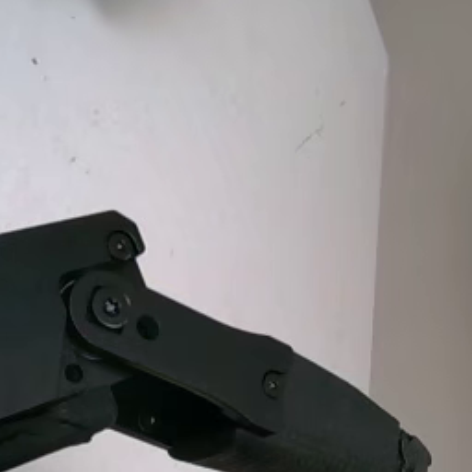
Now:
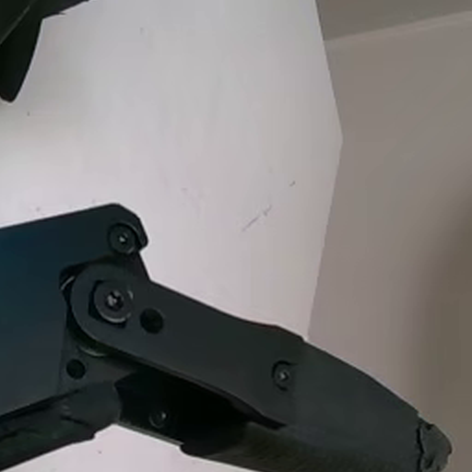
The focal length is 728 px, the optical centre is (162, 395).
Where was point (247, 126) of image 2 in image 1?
[290, 42]
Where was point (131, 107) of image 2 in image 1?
[173, 16]
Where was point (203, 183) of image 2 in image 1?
[253, 97]
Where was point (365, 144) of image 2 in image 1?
[412, 69]
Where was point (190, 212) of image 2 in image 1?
[244, 126]
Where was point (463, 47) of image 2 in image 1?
out of view
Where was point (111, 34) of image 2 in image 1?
out of view
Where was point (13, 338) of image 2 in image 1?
on the gripper
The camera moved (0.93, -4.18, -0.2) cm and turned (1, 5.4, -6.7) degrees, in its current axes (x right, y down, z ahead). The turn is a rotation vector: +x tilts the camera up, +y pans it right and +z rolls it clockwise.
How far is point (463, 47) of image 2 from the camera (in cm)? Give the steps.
Same point in image 1: out of view, so can't triangulate
Depth by eye ≈ 120.6 cm
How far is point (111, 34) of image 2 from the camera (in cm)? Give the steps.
Same point in image 1: out of view, so can't triangulate
Depth by eye ≈ 37.9 cm
